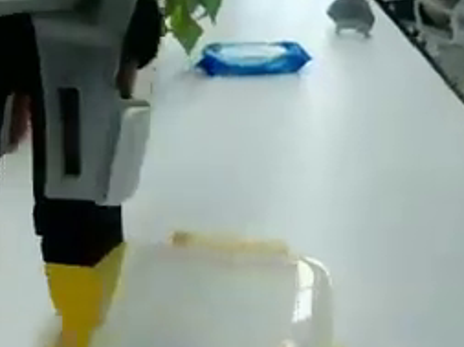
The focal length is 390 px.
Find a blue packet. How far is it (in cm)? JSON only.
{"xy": [255, 57], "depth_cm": 59.9}
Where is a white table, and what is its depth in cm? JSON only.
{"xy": [422, 232], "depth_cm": 31.3}
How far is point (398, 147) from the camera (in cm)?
42.1
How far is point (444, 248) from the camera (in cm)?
29.7
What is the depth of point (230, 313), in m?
0.258
